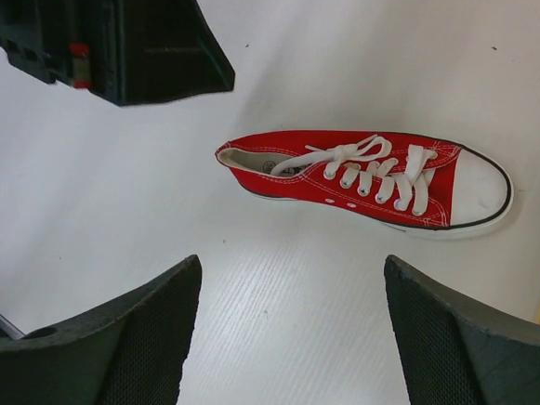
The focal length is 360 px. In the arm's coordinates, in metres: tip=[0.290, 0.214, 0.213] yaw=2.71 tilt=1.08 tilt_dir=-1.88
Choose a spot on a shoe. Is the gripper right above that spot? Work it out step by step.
Shoe: at (430, 188)
Spot straight below the gripper: (341, 277)
Offset right in the picture ≈ 0.079 m
Offset up in the picture ≈ 0.068 m
Picture right, in the arm's axes = (cos(yaw), sin(yaw)) = (cos(2.71), sin(2.71)) = (-0.908, 0.418)
Picture up, in the arm's axes = (-sin(yaw), cos(yaw)) = (-0.418, -0.908)
Move = offset right · picture right + offset up · picture up = 0.079 · (-0.908, 0.418) + 0.068 · (-0.418, -0.908) = (-0.100, -0.029) m
Target = tip + move = (0.290, 0.214) + (-0.100, -0.029) = (0.190, 0.185) m
Length of the move = √((-0.100)² + (-0.029)²) = 0.104 m
Lined up (within 0.02 m)? 0.104 ≥ 0.02, so no
